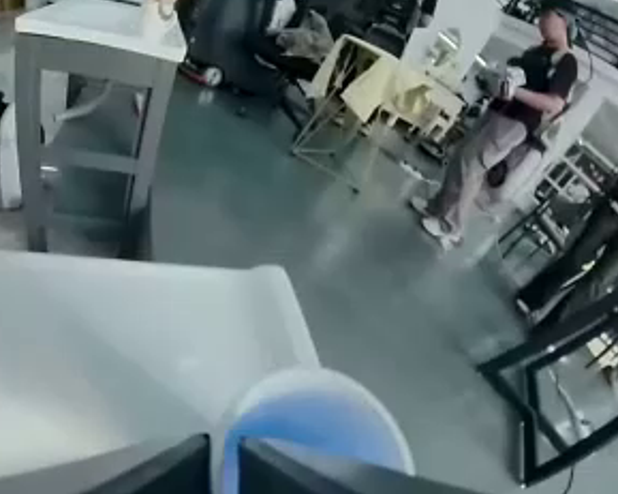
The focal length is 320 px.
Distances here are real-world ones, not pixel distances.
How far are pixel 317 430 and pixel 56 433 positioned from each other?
133 mm

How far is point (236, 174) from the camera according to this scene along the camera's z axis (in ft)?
4.352

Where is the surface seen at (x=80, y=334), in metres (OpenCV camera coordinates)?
(-0.135, 0.052, 0.156)

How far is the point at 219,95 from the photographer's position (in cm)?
198.1

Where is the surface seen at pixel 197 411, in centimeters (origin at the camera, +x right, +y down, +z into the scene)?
(-6.1, 9.6, 16.5)

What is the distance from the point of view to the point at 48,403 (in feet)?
0.397

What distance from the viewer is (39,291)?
0.157 meters

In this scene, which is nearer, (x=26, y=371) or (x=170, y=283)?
(x=26, y=371)

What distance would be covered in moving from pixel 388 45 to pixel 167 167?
5.386 feet

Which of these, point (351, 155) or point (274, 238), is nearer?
point (274, 238)

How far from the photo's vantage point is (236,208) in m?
1.148

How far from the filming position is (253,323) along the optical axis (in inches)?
8.97

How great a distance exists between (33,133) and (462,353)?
5.490ft

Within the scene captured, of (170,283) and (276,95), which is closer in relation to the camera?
(170,283)

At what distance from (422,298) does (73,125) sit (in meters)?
1.482

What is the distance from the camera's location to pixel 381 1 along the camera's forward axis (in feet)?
5.998

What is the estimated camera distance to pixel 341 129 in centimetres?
213.1

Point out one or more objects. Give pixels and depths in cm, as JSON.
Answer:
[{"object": "blue cup", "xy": [323, 418], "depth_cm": 12.9}]
